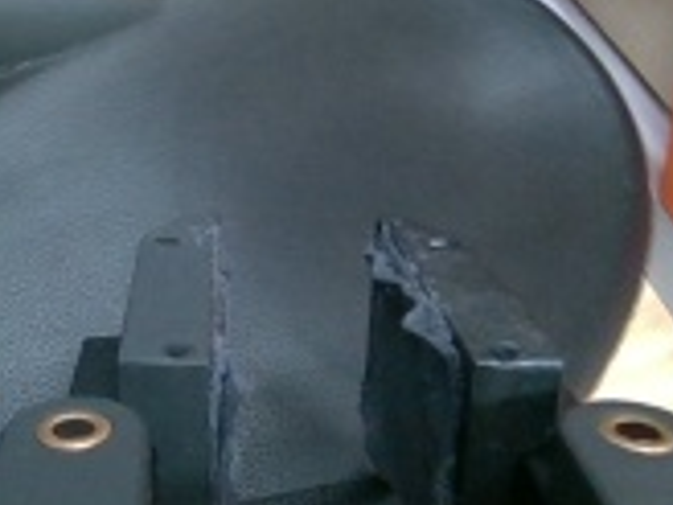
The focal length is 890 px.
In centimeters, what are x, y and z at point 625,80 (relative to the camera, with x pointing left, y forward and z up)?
(-5.4, 18.1, 3.3)

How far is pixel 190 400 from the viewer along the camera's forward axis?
7.4 centimetres

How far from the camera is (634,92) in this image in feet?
0.59

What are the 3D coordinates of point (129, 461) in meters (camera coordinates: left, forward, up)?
(0.016, 0.066, -0.016)

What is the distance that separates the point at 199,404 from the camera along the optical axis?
0.07 metres

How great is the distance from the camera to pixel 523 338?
0.08 meters

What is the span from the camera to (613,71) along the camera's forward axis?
0.18 m

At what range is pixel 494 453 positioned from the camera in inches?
3.04

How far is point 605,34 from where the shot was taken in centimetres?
18.4

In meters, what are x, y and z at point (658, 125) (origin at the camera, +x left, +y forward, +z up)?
(-0.059, 0.178, 0.024)

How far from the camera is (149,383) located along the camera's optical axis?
7.4 cm

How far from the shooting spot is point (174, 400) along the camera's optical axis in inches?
2.90
